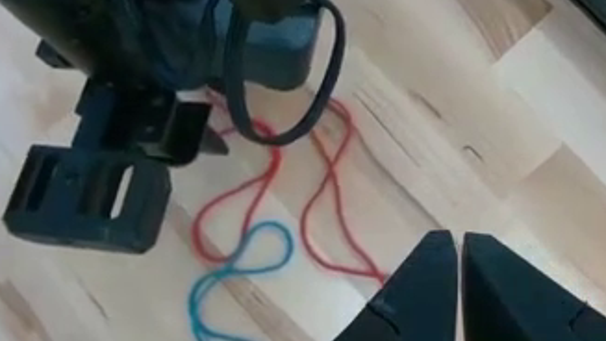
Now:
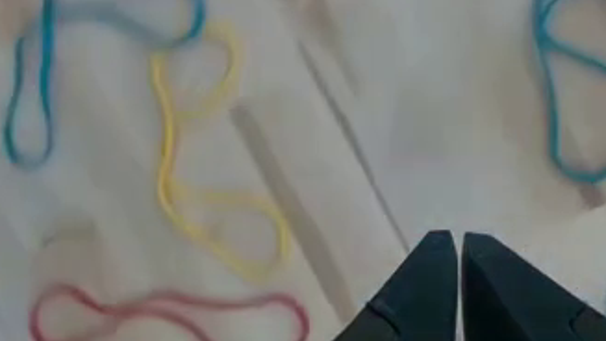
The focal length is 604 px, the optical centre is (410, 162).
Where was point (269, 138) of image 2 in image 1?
out of view
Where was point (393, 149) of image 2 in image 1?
out of view
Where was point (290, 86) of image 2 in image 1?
out of view
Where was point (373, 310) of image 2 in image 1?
on the gripper
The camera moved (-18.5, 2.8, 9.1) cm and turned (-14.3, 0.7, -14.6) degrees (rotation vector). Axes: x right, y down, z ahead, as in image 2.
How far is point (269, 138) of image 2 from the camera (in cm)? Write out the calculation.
Match in image 1: out of view, so can't triangulate
Depth: about 27.3 cm
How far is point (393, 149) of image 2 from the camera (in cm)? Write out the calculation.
Match in image 1: out of view, so can't triangulate
Depth: about 26.6 cm
